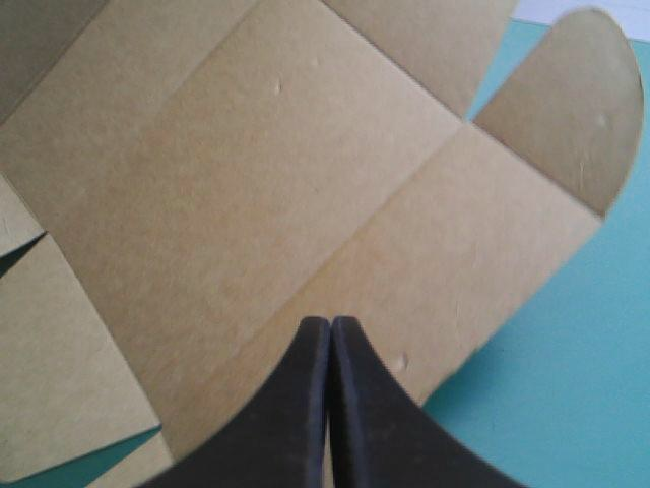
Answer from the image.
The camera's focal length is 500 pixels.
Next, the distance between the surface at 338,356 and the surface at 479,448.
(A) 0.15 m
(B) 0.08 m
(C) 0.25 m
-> C
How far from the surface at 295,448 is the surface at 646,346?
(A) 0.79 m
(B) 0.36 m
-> B
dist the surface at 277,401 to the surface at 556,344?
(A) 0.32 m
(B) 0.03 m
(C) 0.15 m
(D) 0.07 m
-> A
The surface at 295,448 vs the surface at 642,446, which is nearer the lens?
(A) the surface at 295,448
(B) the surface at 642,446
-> A
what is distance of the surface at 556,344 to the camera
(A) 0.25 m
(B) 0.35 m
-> B
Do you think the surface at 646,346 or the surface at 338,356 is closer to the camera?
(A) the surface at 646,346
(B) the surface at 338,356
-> B
